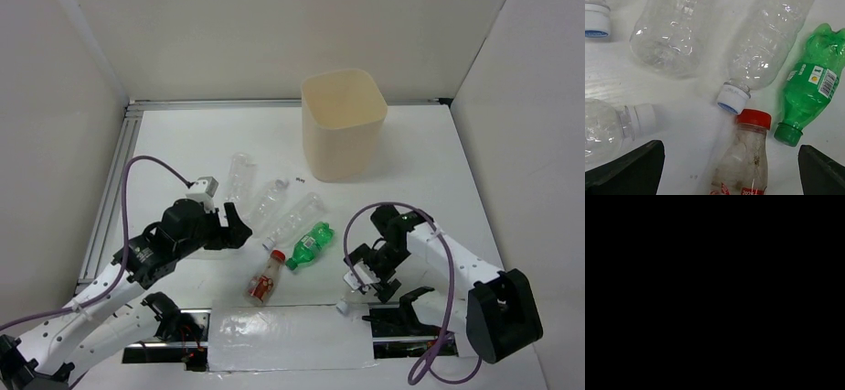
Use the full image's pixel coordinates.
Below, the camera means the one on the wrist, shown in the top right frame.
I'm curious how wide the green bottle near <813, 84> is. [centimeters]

Approximately 5.7 cm.

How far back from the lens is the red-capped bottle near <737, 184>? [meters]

Approximately 0.287 m.

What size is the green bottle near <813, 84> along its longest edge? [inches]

About 6.2 in.

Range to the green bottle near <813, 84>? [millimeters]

That's 309 mm.

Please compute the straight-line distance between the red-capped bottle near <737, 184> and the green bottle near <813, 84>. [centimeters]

~14.1 cm

